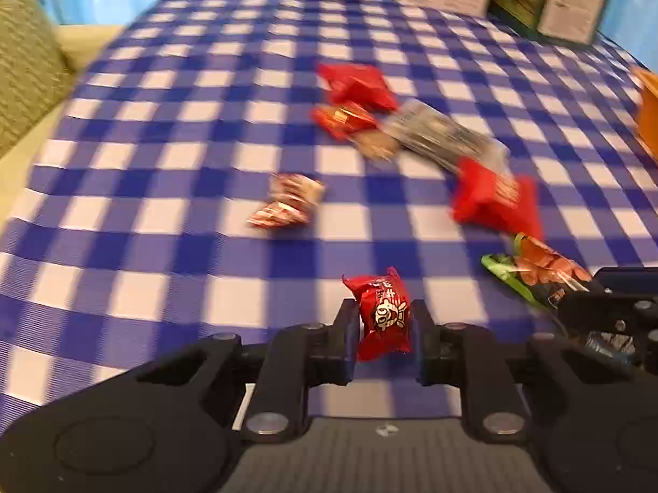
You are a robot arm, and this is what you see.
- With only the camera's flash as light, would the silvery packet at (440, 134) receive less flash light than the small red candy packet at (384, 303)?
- yes
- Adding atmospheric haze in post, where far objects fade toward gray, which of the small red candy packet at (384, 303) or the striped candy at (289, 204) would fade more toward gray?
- the striped candy
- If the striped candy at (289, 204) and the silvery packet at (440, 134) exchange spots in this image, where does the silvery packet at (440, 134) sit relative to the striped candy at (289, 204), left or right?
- left
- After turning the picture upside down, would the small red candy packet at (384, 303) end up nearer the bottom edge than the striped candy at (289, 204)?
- no
